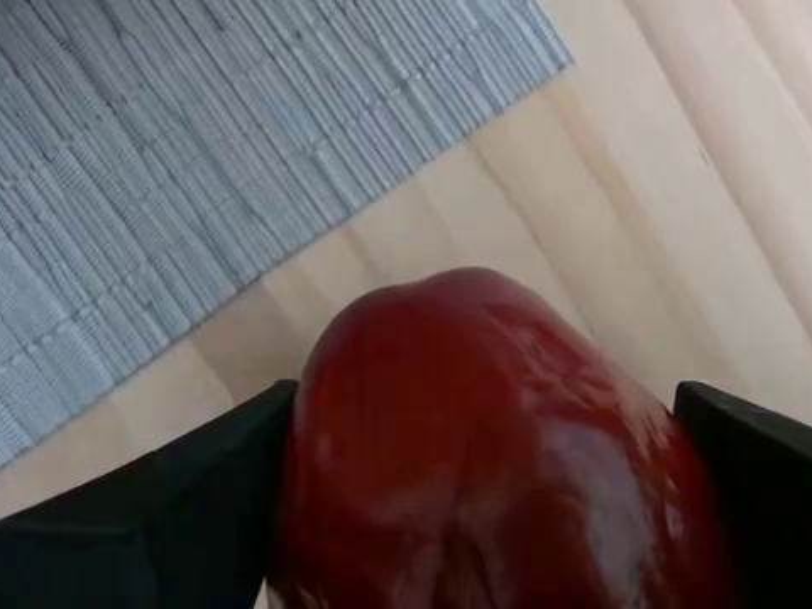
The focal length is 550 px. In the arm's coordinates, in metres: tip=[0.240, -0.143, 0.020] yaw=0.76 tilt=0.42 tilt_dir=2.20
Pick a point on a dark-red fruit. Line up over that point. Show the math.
Dark-red fruit: at (491, 442)
Going straight down, the gripper lands at: (498, 400)
Offset right in the image: about -0.006 m
Offset up in the image: about -0.002 m
Image right, in the arm's axes = (cos(yaw), sin(yaw)) = (cos(0.76), sin(0.76)) = (0.725, 0.689)
Image up, in the arm's axes = (-sin(yaw), cos(yaw)) = (-0.689, 0.725)
Move = offset right * image right + offset up * image up = -0.006 * (0.725, 0.689) + (-0.002) * (-0.689, 0.725) = (-0.003, -0.006) m
Target = tip + move = (0.240, -0.143) + (-0.003, -0.006) = (0.237, -0.149) m
Length of the move = sqrt((-0.003)^2 + (-0.006)^2) = 0.007 m
Already lined up (within 0.02 m)? 0.007 < 0.02, so yes
